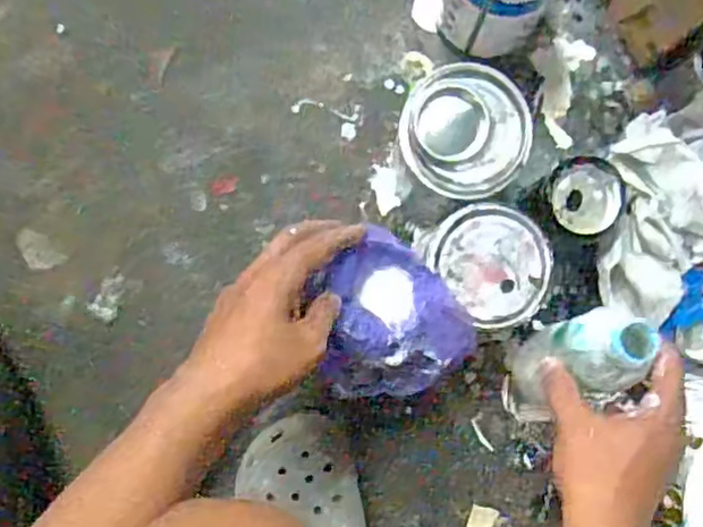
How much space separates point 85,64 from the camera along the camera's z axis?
0.703 metres

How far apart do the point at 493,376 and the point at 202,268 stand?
311 millimetres

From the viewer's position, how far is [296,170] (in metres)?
0.712

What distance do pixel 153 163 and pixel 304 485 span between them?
0.341m

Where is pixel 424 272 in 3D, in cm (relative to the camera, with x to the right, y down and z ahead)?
(5.8, 1.1, 54.3)

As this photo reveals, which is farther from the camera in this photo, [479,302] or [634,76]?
[634,76]

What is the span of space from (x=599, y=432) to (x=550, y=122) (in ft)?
1.229

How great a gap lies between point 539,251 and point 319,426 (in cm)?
25.4

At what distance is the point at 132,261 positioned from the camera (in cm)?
70.2

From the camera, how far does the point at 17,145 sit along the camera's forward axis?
2.241 feet

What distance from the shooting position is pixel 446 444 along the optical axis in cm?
68.7

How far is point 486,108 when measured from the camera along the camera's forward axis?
0.574 metres

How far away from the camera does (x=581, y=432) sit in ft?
1.417

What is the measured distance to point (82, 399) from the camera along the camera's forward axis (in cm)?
67.8

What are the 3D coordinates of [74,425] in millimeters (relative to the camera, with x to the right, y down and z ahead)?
(-266, 161, 673)

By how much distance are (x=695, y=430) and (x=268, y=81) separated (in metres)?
0.499

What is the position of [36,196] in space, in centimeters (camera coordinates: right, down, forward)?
(-29.0, -5.5, 68.6)

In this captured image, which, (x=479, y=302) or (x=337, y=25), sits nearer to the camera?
(x=479, y=302)

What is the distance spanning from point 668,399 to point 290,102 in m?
0.448

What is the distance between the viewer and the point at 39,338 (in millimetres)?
674

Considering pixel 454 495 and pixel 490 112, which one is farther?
pixel 454 495
